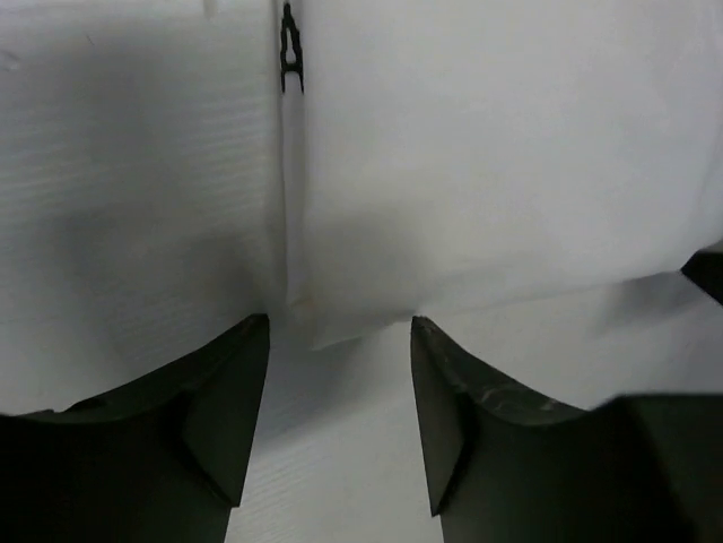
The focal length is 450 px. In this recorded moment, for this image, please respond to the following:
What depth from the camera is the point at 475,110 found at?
14.3 centimetres

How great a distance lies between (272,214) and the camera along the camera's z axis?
0.445ft

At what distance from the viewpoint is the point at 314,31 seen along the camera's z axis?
0.370 ft

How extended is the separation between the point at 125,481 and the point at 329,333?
103mm

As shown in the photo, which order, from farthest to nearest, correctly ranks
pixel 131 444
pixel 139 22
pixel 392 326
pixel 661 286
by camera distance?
pixel 661 286
pixel 392 326
pixel 139 22
pixel 131 444

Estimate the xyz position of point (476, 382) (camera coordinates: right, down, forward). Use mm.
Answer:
(24, 21, 88)

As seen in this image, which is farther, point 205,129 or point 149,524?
point 205,129

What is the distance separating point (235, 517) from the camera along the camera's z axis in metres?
0.190

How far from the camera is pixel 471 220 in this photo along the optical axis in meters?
0.162

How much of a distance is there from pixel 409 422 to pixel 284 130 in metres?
0.152

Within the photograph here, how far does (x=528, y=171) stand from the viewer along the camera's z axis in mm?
164

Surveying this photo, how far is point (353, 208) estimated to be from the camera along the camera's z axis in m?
0.138

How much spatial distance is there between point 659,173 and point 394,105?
150 millimetres

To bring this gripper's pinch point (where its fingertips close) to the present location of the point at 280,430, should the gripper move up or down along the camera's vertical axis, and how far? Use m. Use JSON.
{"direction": "down", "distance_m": 0.045}

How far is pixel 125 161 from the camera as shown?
11.2 cm

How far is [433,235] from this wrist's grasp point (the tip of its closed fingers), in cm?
4.6

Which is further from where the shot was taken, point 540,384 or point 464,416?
point 540,384

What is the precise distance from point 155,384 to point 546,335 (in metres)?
0.204

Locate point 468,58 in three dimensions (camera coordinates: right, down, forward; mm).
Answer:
(35, -66, 135)

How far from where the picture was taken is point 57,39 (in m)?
0.095

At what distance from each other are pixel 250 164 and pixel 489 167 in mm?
83

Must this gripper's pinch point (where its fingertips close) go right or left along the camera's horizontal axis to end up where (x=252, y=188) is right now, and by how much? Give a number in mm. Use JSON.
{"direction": "left", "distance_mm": 24}

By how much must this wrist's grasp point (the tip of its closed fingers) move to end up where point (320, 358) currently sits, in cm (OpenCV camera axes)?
(-0.7, 1.5, 2.1)

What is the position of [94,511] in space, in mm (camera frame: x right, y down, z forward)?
(-35, 32, 59)

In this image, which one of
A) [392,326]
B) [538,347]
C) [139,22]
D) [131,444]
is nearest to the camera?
[131,444]
